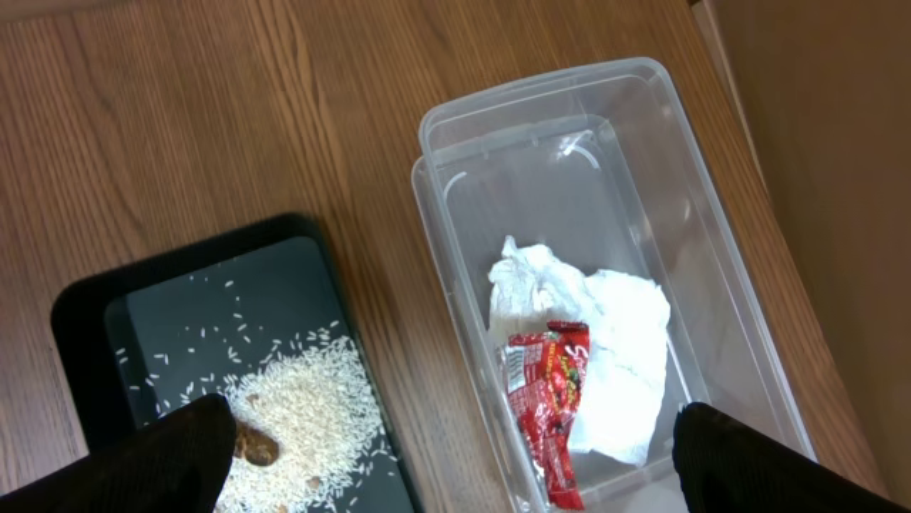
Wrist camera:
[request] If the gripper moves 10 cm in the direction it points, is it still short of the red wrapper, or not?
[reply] yes
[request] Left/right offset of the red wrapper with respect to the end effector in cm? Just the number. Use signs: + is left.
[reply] -6.2
